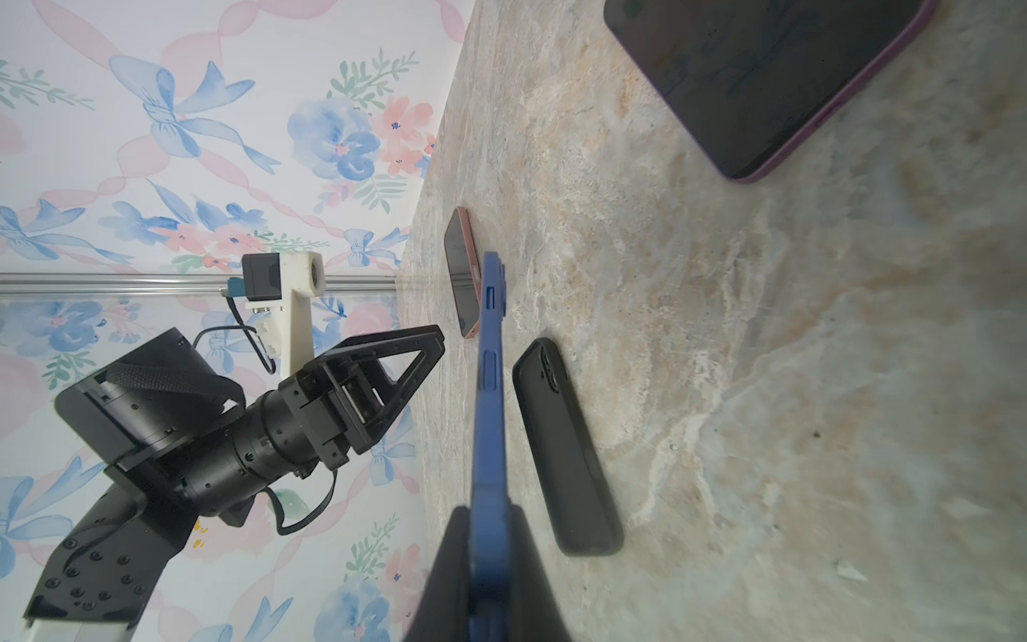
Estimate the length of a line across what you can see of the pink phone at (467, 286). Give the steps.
True size: about 15.7 cm
Opposite edges: (453, 211), (476, 333)
Size in the image = sqrt((476 - 453)^2 + (333 - 211)^2) = 124 px
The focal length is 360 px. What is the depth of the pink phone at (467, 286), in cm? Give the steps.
Distance = focal length * true size / size in the image = 360 * 15.7 / 124 = 45.6 cm
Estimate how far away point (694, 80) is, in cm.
16.9
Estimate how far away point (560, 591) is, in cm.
30.1
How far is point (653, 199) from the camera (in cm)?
20.2
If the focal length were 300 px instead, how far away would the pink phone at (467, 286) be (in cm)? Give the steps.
Distance = focal length * true size / size in the image = 300 * 15.7 / 124 = 38.0 cm
